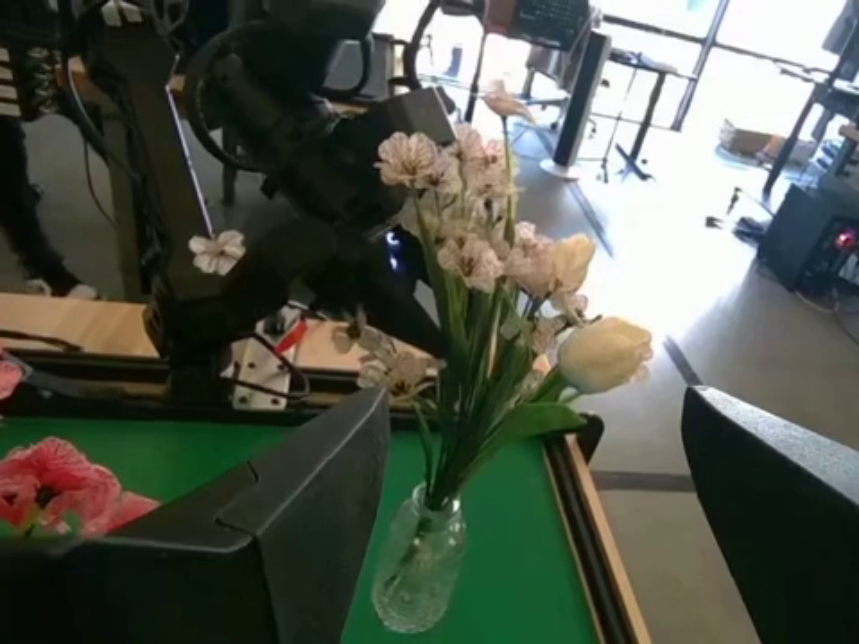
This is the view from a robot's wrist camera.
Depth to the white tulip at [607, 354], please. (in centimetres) The depth is 27.2 centimetres.
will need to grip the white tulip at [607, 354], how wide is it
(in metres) About 0.031 metres across.
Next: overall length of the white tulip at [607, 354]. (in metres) 0.044 metres end to end.
